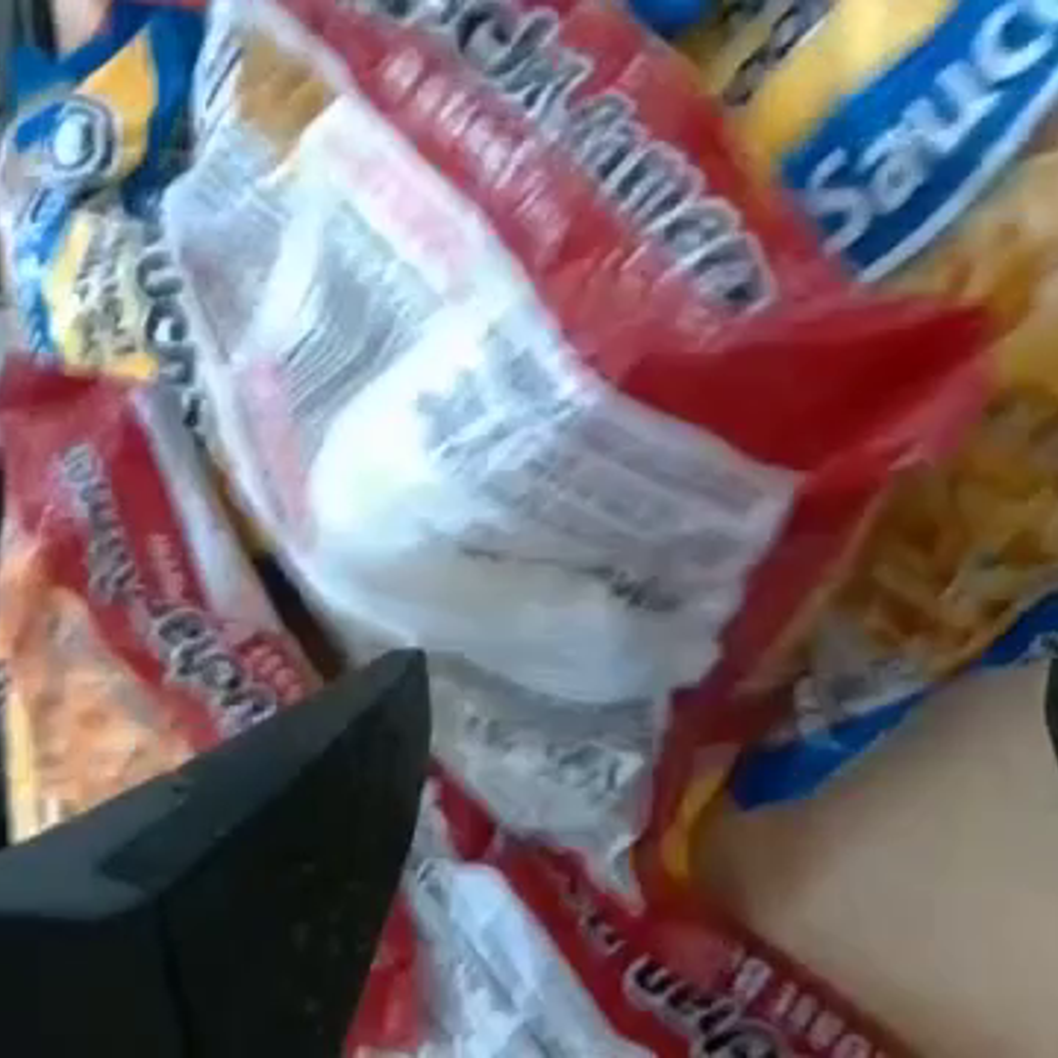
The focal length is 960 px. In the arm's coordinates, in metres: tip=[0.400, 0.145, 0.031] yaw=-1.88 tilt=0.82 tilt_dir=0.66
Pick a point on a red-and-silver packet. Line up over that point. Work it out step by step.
Red-and-silver packet: at (506, 442)
Going straight down, the gripper lands at: (757, 687)
Offset right in the image ≈ -0.004 m
Offset up in the image ≈ 0.025 m
Image right, in the arm's axes = (cos(yaw), sin(yaw)) = (cos(-1.88), sin(-1.88)) = (-0.304, -0.953)
Image up, in the arm's axes = (-sin(yaw), cos(yaw)) = (0.953, -0.304)
Move = offset right × image right + offset up × image up = -0.004 × (-0.304, -0.953) + 0.025 × (0.953, -0.304) = (0.025, -0.004) m
Goal = tip + move = (0.400, 0.145) + (0.025, -0.004) = (0.425, 0.141) m
Length of the move = √(0.025² + (-0.004)²) = 0.025 m
Lined up already (within 0.02 m)? 0.025 ≥ 0.02, so no
